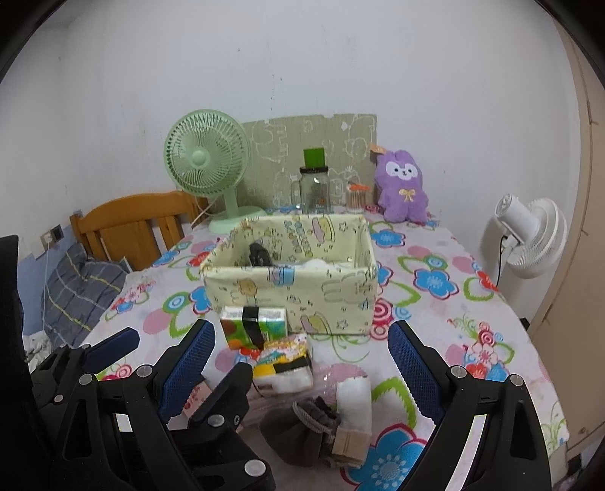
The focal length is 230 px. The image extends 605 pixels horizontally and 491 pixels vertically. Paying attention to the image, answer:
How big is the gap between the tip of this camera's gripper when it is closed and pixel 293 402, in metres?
0.09

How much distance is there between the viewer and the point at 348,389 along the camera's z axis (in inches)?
7.48

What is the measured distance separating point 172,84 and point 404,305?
2.979 ft

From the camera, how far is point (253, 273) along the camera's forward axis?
23.4 cm

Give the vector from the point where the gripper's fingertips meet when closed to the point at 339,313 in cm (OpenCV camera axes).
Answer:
(4.1, 2.4, 11.8)

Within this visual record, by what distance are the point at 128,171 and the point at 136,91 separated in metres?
0.33

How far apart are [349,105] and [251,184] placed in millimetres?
391

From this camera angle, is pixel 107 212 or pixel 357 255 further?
pixel 107 212

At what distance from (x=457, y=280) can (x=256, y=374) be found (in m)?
0.35

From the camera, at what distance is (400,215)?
54.1 centimetres

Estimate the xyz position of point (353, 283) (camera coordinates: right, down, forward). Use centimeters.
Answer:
(5.2, 2.4, 22.4)

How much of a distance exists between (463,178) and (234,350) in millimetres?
798

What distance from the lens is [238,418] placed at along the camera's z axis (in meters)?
0.09

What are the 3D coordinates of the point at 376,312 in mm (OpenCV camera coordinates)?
(102, 73, 299)

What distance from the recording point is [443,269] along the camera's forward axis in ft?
1.19

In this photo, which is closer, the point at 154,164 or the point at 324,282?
the point at 324,282

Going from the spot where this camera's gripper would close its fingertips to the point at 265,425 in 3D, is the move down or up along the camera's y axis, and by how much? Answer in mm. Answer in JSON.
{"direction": "down", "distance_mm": 97}

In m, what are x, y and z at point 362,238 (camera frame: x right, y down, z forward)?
(0.083, -0.028, 0.305)

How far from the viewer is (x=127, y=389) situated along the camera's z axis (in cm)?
5.5

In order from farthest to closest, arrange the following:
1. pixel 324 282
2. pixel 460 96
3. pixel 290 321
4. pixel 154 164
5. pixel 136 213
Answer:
pixel 136 213 → pixel 154 164 → pixel 460 96 → pixel 290 321 → pixel 324 282

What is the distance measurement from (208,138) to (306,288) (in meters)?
0.41

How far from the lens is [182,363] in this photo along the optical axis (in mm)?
79

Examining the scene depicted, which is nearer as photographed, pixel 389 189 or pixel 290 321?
pixel 290 321

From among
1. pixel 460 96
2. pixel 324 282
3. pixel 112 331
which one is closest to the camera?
pixel 324 282

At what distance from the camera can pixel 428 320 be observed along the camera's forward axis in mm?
270

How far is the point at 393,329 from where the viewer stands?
0.353 ft

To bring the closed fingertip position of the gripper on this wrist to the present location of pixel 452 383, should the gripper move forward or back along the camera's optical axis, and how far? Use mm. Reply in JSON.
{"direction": "back", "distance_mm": 68}
